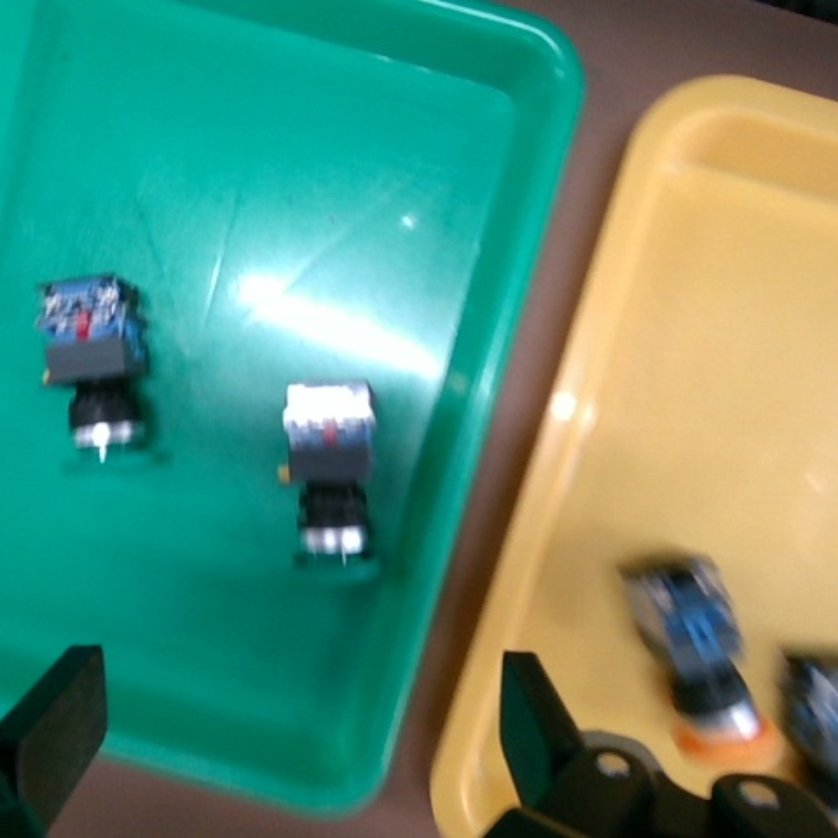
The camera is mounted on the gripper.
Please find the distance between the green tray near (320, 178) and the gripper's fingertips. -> 207 millimeters
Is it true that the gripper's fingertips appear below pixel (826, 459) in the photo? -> yes
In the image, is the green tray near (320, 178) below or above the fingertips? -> above
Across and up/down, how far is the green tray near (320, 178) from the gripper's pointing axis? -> 2 millimeters to the left, 149 millimeters up
